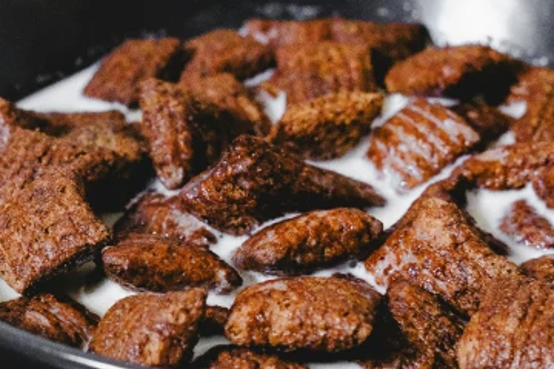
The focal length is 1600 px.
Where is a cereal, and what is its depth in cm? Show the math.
Pixel: (265, 186)
Endpoints: (174, 199), (368, 185)
Apparent span = √((368 - 174)² + (199 - 185)²) = 195 px
Actual span ≈ 3.1 cm
Distance = focal length · actual span / apparent span = 1600 · 3.1 / 195 = 25.4 cm
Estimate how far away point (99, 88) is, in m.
0.303
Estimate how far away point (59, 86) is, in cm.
31.0
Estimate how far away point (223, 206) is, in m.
0.253
